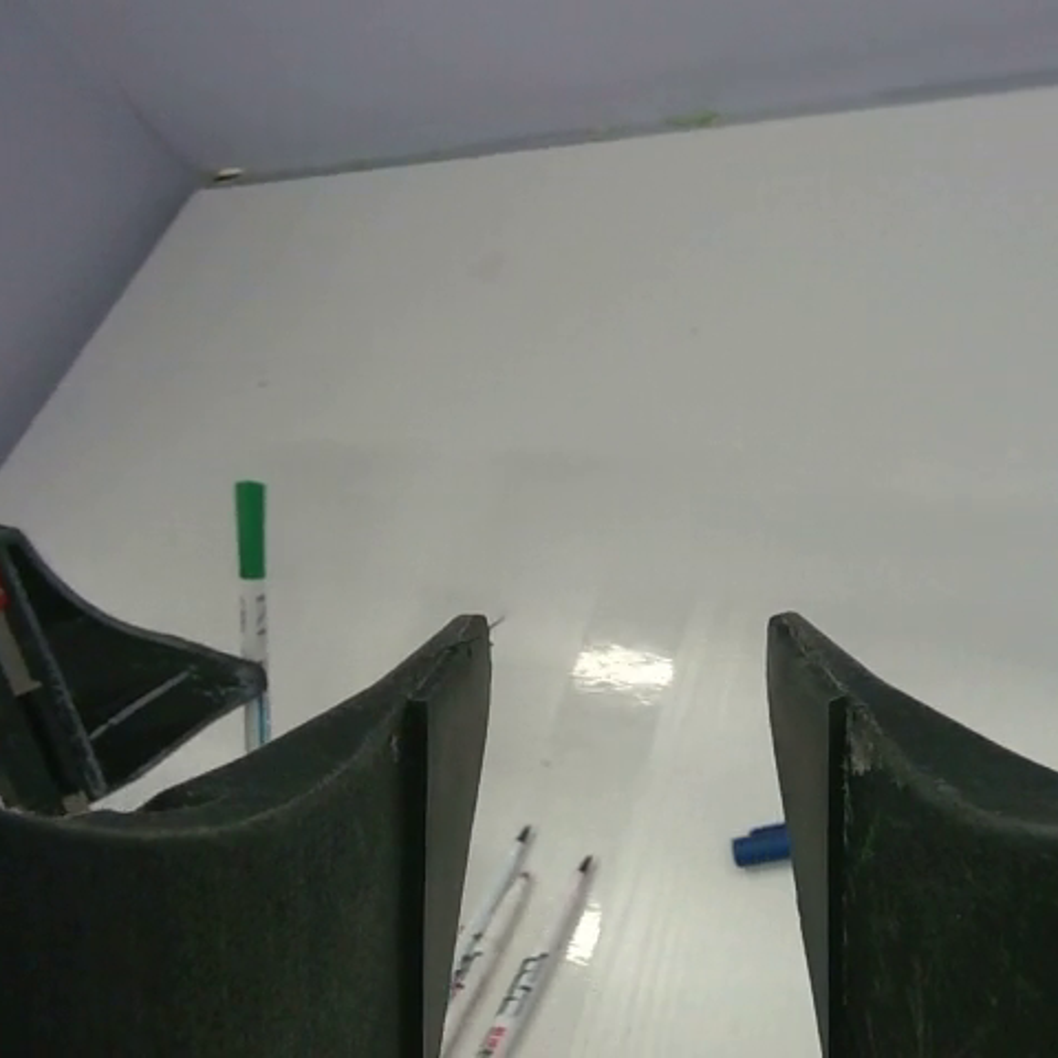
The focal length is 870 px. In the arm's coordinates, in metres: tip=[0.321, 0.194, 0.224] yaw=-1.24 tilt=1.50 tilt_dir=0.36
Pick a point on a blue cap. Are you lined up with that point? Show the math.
Blue cap: at (768, 843)
Going straight down, the gripper lands at: (836, 889)
Error right in the image ~ -0.022 m
Error up in the image ~ 0.017 m
Image right, in the arm's axes = (cos(yaw), sin(yaw)) = (cos(-1.24), sin(-1.24)) = (0.325, -0.946)
Image up, in the arm's axes = (-sin(yaw), cos(yaw)) = (0.946, 0.325)
Move = error right * image right + error up * image up = -0.022 * (0.325, -0.946) + 0.017 * (0.946, 0.325) = (0.009, 0.026) m
Goal = tip + move = (0.321, 0.194) + (0.009, 0.026) = (0.330, 0.220) m
Length of the move = sqrt(0.009**2 + 0.026**2) = 0.028 m
Lined up (within 0.02 m)? 0.028 >= 0.02, so no
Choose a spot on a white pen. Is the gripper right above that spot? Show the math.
White pen: at (534, 970)
Going straight down, the gripper lands at: (836, 889)
Error right in the image ~ -0.115 m
Error up in the image ~ -0.022 m
Image right, in the arm's axes = (cos(yaw), sin(yaw)) = (cos(-1.24), sin(-1.24)) = (0.325, -0.946)
Image up, in the arm's axes = (-sin(yaw), cos(yaw)) = (0.946, 0.325)
Move = error right * image right + error up * image up = -0.115 * (0.325, -0.946) + (-0.022) * (0.946, 0.325) = (-0.058, 0.102) m
Goal = tip + move = (0.321, 0.194) + (-0.058, 0.102) = (0.263, 0.296) m
Length of the move = sqrt((-0.058)**2 + 0.102**2) = 0.117 m
Lined up (within 0.02 m)? 0.117 >= 0.02, so no
